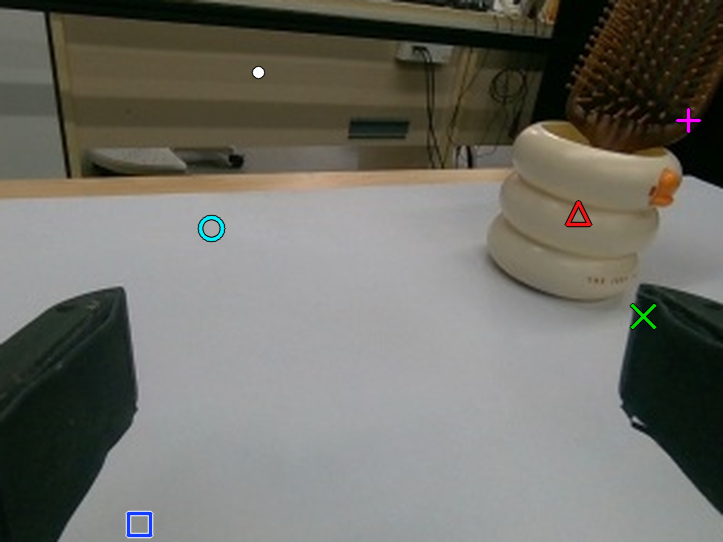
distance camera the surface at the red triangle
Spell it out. thirty-three centimetres
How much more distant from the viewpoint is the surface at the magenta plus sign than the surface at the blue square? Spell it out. seventeen centimetres
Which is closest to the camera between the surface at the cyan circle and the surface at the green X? the surface at the green X
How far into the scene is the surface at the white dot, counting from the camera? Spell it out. one hundred forty centimetres
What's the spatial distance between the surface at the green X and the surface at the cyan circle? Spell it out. thirty-two centimetres
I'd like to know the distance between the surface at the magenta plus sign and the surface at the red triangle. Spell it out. nine centimetres
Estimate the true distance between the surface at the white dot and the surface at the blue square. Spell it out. one hundred thirty-nine centimetres
